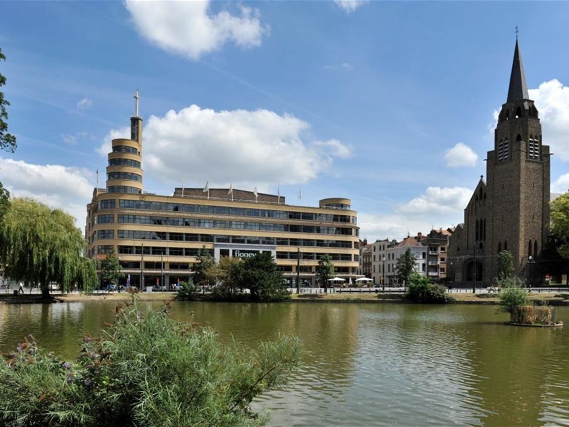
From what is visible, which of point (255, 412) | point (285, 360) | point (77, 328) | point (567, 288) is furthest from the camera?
point (567, 288)

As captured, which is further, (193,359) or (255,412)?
(255,412)

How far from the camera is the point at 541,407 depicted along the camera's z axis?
1340cm

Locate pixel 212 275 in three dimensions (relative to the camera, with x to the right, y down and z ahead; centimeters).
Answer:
(-897, 770, 6199)

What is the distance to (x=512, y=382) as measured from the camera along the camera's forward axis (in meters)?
16.3

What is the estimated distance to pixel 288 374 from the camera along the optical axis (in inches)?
328

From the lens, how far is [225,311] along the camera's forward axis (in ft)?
144

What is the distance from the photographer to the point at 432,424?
11844 mm

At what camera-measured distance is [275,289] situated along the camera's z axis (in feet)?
199

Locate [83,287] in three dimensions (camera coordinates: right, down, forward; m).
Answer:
(-21.33, 7.87, 52.26)

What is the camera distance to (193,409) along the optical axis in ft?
21.7

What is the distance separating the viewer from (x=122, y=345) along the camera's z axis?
702 cm

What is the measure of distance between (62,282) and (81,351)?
149 feet

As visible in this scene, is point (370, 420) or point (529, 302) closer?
point (370, 420)

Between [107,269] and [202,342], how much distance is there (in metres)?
67.8

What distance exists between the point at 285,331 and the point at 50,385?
2227 cm

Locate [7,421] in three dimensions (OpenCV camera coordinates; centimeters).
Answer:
(-412, 310, 732)

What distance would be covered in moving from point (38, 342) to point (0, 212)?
738cm

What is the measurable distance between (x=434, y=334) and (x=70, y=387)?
25049 millimetres

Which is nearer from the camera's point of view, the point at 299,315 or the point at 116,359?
the point at 116,359

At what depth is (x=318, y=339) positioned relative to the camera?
2581 cm

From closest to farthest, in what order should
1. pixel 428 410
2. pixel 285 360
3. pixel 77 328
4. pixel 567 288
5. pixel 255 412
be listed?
pixel 285 360 < pixel 255 412 < pixel 428 410 < pixel 77 328 < pixel 567 288

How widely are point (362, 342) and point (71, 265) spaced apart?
35.8 m
